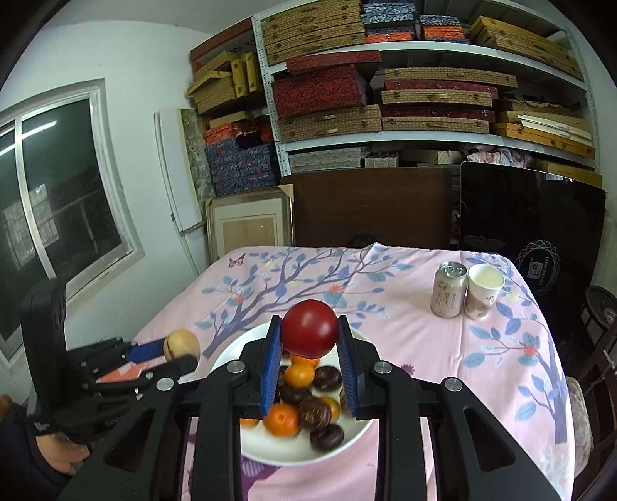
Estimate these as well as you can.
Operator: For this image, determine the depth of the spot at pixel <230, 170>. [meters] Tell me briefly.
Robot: Estimated at 1.444 metres.
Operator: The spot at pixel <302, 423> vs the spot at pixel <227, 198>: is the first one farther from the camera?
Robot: no
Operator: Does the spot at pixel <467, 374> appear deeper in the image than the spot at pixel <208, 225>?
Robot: no
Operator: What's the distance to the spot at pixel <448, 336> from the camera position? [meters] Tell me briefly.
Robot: Maybe 0.340 metres.
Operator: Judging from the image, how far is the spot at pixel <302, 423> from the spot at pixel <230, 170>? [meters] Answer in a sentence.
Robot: It's about 1.549 metres.
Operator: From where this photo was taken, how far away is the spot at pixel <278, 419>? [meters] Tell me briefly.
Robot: 0.235 metres.
